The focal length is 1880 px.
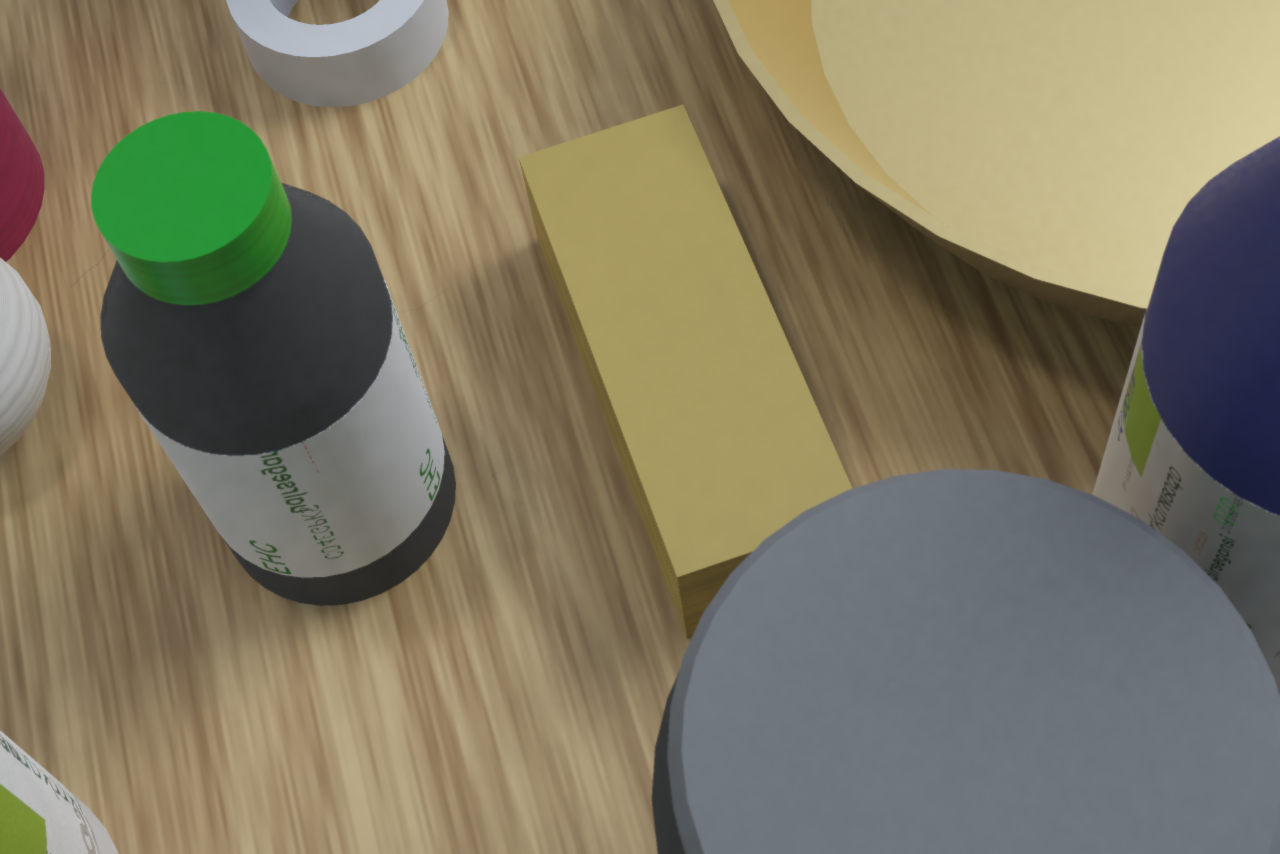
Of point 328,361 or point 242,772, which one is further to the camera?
point 242,772

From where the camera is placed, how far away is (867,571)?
25.5cm

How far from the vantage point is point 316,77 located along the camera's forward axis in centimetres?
44.9

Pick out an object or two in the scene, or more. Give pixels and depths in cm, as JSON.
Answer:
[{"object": "block", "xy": [680, 348], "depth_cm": 38.1}]

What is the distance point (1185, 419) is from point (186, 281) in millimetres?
158

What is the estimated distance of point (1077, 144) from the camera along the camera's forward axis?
1.411ft

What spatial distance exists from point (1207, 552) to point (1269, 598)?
0.51 inches

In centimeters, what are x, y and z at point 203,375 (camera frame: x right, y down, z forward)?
(-7.4, -0.9, 31.9)

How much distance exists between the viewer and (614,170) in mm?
403

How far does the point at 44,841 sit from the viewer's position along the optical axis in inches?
12.89

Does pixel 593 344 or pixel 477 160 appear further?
pixel 477 160

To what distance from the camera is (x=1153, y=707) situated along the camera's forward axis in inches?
9.55

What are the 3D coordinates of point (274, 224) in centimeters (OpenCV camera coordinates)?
(-6.0, -3.3, 30.8)

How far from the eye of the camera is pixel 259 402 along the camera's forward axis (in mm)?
323

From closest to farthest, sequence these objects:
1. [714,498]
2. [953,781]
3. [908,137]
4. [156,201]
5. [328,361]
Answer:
[953,781], [156,201], [328,361], [714,498], [908,137]

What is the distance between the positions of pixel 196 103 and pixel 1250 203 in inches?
11.28

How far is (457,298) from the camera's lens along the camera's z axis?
0.429 m

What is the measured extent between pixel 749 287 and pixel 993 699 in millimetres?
157
